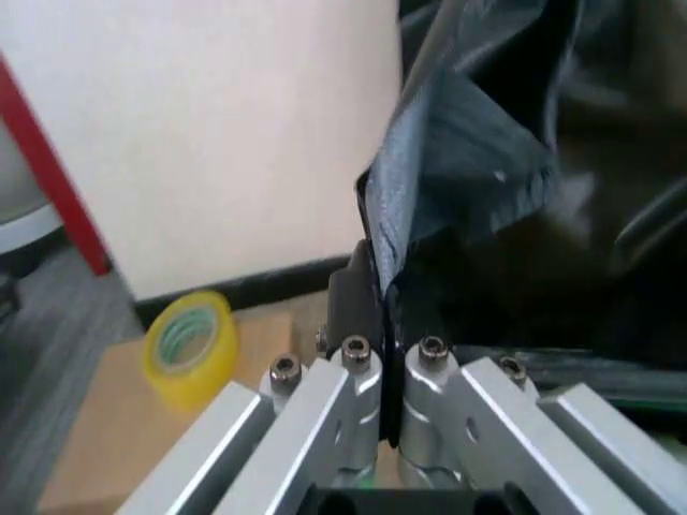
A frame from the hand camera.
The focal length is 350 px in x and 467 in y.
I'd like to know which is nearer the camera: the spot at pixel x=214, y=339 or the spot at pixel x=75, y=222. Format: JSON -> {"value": "spot at pixel x=214, y=339"}
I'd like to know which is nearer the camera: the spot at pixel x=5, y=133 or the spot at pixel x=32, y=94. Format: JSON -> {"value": "spot at pixel x=32, y=94"}
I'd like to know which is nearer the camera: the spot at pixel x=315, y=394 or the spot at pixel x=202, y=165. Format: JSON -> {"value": "spot at pixel x=315, y=394"}
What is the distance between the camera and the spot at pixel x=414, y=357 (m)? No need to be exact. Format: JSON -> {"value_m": 0.09}
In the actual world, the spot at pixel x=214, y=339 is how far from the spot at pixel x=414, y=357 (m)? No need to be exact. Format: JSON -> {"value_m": 0.41}
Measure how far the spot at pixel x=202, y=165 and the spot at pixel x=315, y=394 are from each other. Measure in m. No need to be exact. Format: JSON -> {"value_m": 0.47}
